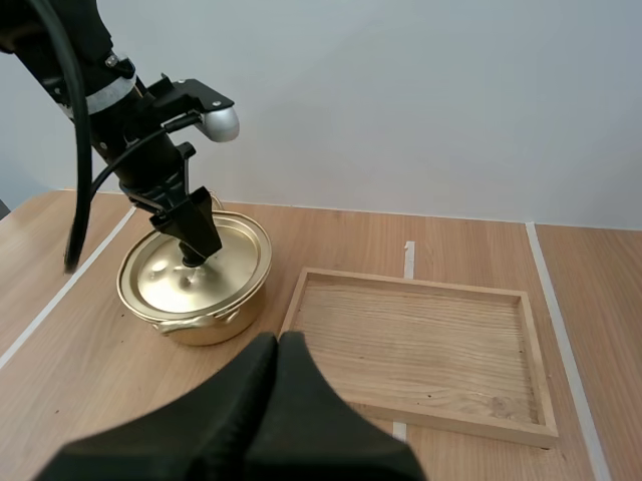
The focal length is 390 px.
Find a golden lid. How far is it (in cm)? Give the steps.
Position in the image: (162, 290)
Endpoints: (119, 295), (270, 246)
Span in the image = √((270 − 119)² + (295 − 246)²) = 159 px
Physical span ≈ 16.7 cm
Depth = focal length × physical span ÷ span in the image = 390 × 16.7 ÷ 159 = 41.0 cm
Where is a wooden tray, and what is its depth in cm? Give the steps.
Position in the image: (442, 356)
Endpoints: (283, 325), (544, 371)
Span in the image = √((544 − 283)² + (371 − 325)²) = 265 px
Physical span ≈ 26.1 cm
Depth = focal length × physical span ÷ span in the image = 390 × 26.1 ÷ 265 = 38.4 cm
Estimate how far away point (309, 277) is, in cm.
48.5
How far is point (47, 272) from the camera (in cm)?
54.8
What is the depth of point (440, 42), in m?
0.416
